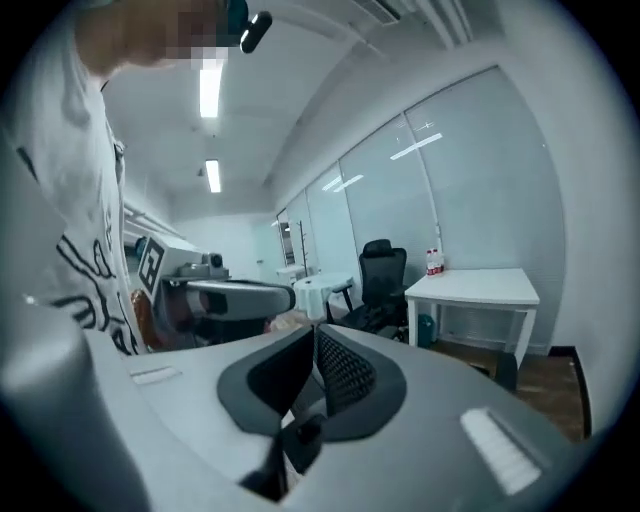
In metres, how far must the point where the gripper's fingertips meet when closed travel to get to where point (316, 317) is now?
2.012

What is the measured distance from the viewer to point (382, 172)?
1778 mm

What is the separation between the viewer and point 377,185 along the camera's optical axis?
1.897 metres

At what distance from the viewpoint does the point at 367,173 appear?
77.58 inches

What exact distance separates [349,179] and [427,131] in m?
1.317

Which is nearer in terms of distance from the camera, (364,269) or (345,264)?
(364,269)

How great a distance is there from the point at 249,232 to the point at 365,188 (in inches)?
157.95

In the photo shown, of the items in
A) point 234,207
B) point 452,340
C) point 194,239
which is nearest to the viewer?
point 452,340

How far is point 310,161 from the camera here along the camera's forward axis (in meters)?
2.937

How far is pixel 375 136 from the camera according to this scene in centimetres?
167.8

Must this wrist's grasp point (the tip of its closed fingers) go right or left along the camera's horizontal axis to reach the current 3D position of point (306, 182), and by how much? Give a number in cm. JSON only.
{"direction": "left", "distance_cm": 32.0}

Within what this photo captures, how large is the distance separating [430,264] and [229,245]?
504.5 centimetres

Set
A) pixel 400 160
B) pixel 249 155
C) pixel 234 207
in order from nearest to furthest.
pixel 400 160, pixel 249 155, pixel 234 207

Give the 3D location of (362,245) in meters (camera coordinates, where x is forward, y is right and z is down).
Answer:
(2.380, 0.667, -0.148)

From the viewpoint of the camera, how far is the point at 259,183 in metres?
4.710

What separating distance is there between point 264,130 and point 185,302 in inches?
142.66

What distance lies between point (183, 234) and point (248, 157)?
9.641 feet

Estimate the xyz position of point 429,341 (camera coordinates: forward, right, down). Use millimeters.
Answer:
(1099, 993, 796)

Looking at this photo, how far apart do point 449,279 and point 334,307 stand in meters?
2.303

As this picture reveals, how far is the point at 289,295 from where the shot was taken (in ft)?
0.430

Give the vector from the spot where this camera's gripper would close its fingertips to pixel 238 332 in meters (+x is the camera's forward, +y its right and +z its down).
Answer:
(0.014, -0.069, 0.019)

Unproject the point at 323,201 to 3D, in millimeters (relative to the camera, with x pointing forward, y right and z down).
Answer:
(2959, 50, -1077)

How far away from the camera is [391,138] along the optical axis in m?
1.518

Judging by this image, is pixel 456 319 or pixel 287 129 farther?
pixel 287 129

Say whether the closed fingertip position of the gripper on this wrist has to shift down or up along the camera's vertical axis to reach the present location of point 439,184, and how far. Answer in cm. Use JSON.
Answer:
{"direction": "up", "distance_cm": 78.5}

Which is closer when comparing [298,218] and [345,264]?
[345,264]

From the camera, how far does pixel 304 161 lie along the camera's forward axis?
3.099 m
